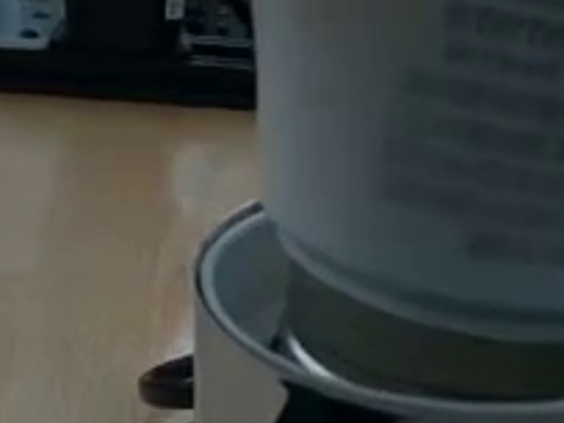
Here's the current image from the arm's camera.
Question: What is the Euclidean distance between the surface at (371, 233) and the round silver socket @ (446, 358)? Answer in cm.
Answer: Measured point to point, the surface at (371, 233) and the round silver socket @ (446, 358) are 1.2 centimetres apart.

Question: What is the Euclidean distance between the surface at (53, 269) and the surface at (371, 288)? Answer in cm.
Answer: Measured point to point, the surface at (53, 269) and the surface at (371, 288) are 24.6 centimetres apart.

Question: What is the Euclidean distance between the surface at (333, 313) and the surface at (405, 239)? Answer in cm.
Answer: Measured point to point, the surface at (333, 313) and the surface at (405, 239) are 1.0 centimetres apart.

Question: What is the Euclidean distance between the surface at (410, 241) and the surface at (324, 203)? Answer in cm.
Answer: Measured point to point, the surface at (410, 241) and the surface at (324, 203) are 0.7 centimetres apart.

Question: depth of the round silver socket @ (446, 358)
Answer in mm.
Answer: Relative to the camera, the round silver socket @ (446, 358) sits at a depth of 72 millimetres.

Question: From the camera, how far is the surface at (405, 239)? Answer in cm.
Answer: From the lens, the surface at (405, 239) is about 6.8 centimetres away.

